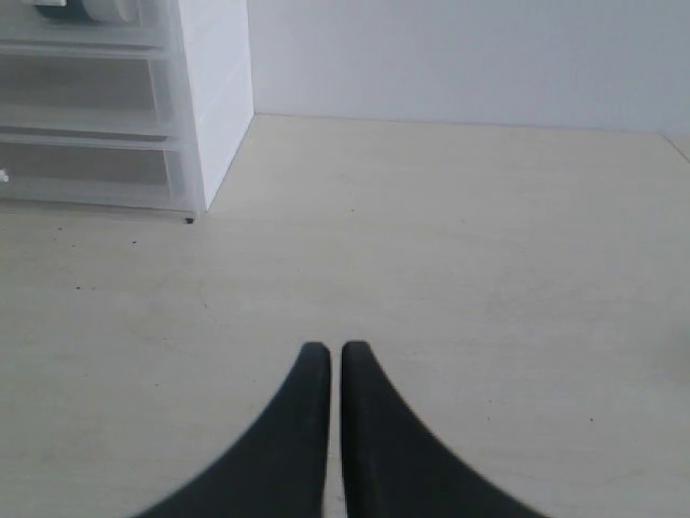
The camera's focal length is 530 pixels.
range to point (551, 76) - 628 mm
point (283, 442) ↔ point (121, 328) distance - 326 mm
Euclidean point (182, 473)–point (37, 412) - 99 mm
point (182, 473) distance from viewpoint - 283 mm
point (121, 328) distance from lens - 367 mm
